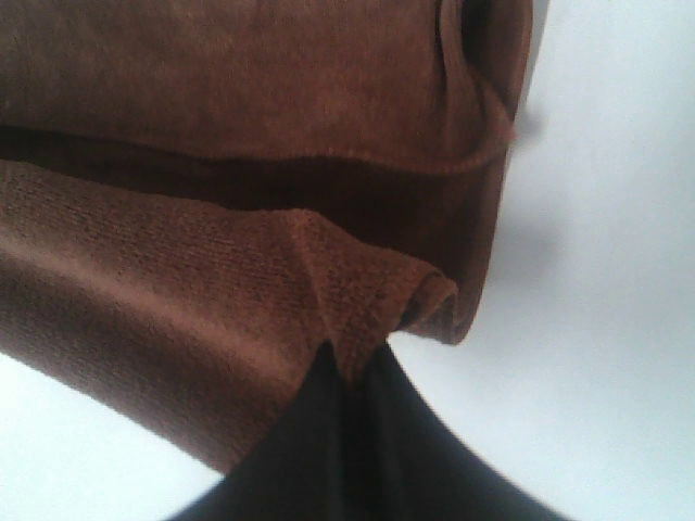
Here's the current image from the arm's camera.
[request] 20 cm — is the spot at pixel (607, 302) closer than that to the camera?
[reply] Yes.
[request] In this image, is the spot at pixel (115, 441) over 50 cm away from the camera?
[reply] No.
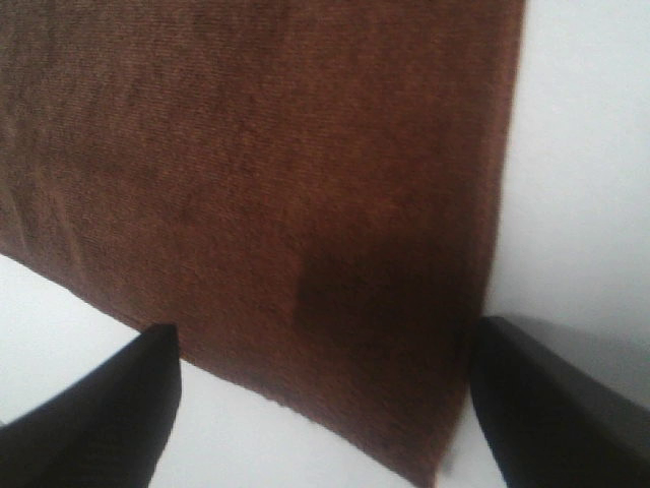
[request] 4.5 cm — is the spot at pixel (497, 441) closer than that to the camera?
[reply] No.
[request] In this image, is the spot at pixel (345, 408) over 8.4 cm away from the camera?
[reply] Yes.
